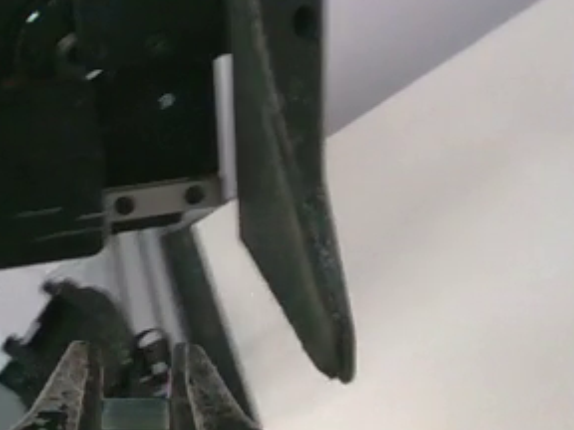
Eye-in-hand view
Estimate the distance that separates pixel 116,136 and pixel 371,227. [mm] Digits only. 460
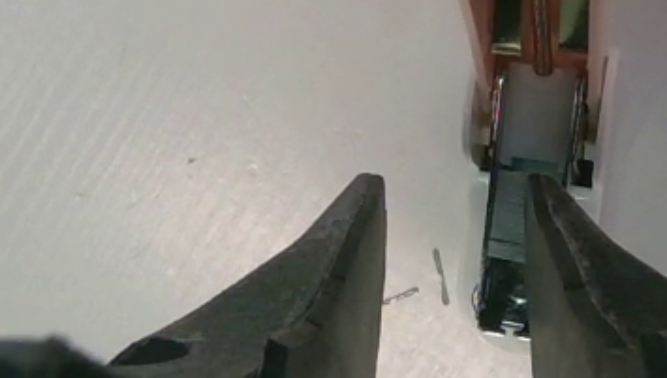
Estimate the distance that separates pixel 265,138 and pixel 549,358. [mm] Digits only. 105
